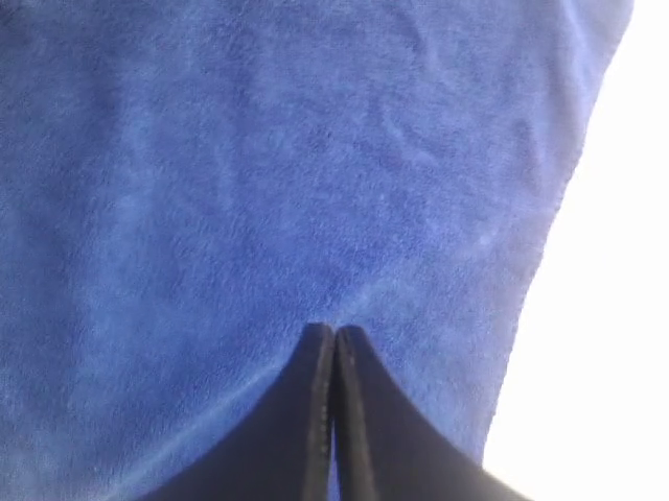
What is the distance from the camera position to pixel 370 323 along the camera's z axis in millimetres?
222

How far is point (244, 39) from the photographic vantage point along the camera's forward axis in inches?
7.59

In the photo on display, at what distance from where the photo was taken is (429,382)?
0.770 ft

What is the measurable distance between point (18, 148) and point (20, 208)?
2.0cm

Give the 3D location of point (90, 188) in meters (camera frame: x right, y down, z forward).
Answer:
(-0.086, -0.014, 0.183)

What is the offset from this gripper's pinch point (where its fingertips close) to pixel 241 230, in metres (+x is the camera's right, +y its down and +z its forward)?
(-0.035, -0.031, 0.081)

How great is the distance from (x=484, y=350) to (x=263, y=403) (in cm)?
18.1

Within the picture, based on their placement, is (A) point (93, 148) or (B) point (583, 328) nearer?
(A) point (93, 148)

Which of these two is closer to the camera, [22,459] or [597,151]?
[22,459]

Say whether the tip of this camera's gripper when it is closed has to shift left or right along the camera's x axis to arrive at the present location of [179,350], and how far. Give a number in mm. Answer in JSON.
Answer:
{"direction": "left", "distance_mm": 59}

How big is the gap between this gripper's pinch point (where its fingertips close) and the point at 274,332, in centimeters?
9.3

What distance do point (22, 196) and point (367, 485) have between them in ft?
0.54

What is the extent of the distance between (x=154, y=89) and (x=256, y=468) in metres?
0.15

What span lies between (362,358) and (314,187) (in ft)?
0.39

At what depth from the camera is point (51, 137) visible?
17.8 cm

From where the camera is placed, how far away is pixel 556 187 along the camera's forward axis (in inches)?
9.55

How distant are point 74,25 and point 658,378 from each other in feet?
1.03

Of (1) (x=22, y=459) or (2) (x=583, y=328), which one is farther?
(2) (x=583, y=328)

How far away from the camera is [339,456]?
94mm

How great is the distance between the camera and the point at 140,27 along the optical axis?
18.2 centimetres

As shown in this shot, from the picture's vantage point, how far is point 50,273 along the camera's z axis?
0.600ft

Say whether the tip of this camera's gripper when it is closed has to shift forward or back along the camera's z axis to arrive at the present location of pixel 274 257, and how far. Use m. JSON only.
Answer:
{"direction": "forward", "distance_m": 0.086}

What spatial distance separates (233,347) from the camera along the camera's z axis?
20.6 cm

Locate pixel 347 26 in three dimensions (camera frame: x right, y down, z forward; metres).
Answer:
(0.006, -0.079, 0.203)

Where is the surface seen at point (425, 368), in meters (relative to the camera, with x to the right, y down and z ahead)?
(0.042, 0.064, 0.234)
